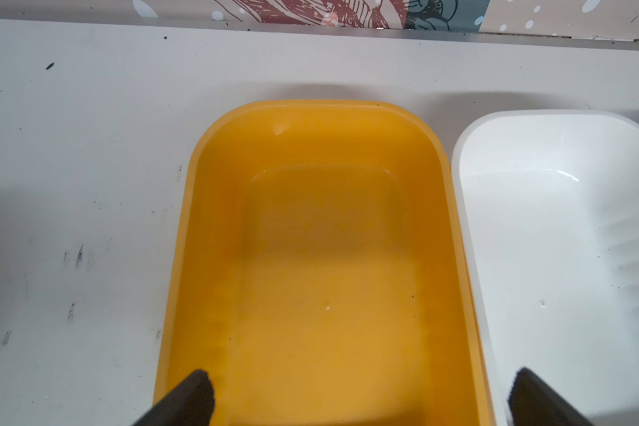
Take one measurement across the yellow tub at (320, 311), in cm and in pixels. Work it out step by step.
Physical size ~ 16.3 cm
Opposite edges: (169, 294), (470, 294)
Size in pixels = 470 - 169 = 301 px
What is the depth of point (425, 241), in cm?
22.4
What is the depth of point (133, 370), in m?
0.207
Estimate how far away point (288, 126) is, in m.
0.221
